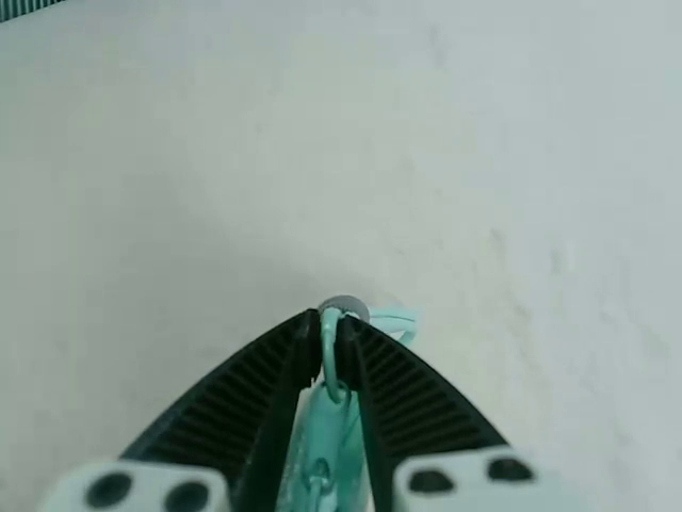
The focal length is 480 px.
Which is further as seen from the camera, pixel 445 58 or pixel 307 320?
pixel 445 58

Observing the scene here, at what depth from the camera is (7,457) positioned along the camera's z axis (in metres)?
0.32

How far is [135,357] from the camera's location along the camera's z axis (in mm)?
310

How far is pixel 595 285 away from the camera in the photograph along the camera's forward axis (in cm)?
26.6

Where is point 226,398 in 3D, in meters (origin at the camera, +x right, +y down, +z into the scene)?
(-0.025, 0.028, 0.097)

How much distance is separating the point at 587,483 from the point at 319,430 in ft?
0.66

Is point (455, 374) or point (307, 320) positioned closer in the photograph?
point (307, 320)

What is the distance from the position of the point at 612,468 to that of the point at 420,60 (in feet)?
0.83

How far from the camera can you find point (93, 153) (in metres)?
0.33

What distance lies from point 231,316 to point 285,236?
0.06m

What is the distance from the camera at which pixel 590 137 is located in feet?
0.89

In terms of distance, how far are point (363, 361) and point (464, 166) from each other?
194mm

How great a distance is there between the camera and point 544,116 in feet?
0.90

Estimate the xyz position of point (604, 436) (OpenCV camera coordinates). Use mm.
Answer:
(138, 98, 261)

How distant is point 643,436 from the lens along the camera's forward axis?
257 millimetres

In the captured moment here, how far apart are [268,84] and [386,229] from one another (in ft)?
0.39

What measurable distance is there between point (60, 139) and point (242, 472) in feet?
1.08

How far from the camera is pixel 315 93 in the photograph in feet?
0.98

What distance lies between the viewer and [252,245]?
301mm

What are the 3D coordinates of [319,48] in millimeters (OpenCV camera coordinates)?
(-19, -130, 301)

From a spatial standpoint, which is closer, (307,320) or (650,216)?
(307,320)
